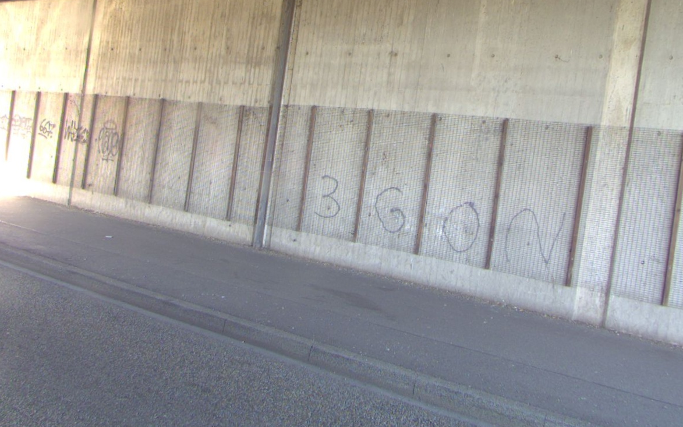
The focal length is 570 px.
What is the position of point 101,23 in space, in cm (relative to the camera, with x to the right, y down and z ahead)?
(-526, -401, 1240)

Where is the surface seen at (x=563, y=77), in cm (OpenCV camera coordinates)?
(291, -171, 751)

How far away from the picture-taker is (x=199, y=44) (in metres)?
10.8

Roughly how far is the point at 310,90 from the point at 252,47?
1.55 m

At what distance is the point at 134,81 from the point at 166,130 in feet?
4.82

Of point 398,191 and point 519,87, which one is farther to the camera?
point 398,191

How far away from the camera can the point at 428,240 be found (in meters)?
8.40

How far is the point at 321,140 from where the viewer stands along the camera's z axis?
30.8 feet

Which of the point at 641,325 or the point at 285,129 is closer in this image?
the point at 641,325

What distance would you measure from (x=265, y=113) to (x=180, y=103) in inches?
85.1

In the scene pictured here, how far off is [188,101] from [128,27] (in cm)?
247

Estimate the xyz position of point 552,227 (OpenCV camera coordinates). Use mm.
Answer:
(2757, 171, 7542)

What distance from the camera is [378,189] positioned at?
8.84 m

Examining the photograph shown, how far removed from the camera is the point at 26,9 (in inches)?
544

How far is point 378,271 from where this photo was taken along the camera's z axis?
8788 millimetres

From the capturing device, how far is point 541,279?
7580 mm

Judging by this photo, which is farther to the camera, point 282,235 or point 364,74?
point 282,235

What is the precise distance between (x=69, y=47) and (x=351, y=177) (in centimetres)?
804

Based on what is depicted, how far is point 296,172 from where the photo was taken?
9606mm

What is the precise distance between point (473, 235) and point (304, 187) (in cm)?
291

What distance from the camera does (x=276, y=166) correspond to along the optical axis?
9835 mm

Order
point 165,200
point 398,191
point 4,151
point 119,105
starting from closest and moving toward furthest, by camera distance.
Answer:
point 398,191 < point 165,200 < point 119,105 < point 4,151

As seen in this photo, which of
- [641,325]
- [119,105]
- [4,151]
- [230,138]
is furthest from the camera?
[4,151]
